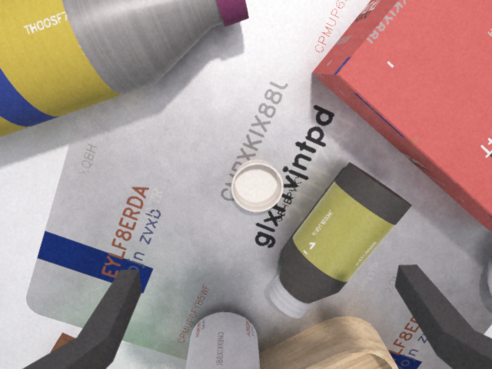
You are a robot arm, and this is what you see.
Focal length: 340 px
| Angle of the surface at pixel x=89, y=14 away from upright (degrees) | 82 deg |
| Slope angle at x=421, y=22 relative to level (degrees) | 0 deg |
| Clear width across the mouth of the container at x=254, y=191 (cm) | 3.1 cm |
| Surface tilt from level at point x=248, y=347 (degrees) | 90 deg |
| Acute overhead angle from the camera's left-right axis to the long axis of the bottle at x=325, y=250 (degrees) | 57 deg |
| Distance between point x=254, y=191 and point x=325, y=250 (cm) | 6.1 cm |
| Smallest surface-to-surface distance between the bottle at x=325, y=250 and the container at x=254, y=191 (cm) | 2.3 cm |
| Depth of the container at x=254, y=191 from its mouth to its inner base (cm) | 1.2 cm |
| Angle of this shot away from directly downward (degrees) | 19 deg |
